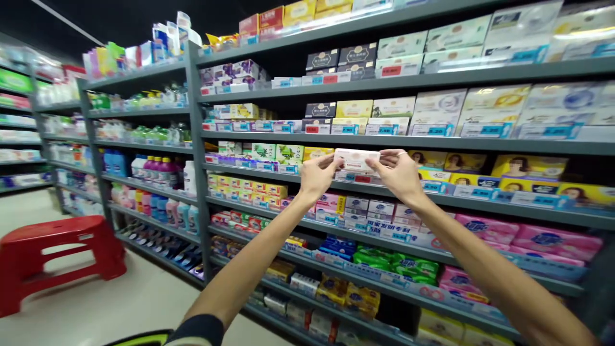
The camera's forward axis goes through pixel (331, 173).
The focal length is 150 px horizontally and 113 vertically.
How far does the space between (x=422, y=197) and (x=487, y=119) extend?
27.3cm

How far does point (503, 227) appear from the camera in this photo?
35.2cm

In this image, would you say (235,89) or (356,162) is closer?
(356,162)

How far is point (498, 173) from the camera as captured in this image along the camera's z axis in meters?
0.352

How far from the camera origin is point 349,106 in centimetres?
41.0

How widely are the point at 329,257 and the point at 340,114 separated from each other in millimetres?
610

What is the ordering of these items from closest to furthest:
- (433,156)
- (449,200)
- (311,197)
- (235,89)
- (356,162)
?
(311,197)
(356,162)
(449,200)
(433,156)
(235,89)

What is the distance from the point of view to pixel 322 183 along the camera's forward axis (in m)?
0.296

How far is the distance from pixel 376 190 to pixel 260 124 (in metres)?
0.474

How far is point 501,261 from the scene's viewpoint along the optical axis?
20.8cm

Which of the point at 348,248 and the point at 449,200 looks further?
the point at 348,248

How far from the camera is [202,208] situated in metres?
0.697

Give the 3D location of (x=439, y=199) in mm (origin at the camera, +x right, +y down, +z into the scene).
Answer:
(275, 88, 384)

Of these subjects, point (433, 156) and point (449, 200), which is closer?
point (449, 200)

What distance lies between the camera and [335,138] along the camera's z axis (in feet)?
1.435

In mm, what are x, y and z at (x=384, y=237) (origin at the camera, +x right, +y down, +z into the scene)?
(154, 250, 441)

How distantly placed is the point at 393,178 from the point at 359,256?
416mm

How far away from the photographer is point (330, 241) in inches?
22.09

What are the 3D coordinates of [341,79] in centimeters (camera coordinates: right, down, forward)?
(2.3, -33.1, 39.7)

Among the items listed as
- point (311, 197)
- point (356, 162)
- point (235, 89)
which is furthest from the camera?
point (235, 89)

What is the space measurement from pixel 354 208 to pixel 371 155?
0.242m

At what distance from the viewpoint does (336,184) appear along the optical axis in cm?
42.8

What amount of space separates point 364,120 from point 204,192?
78.7 centimetres
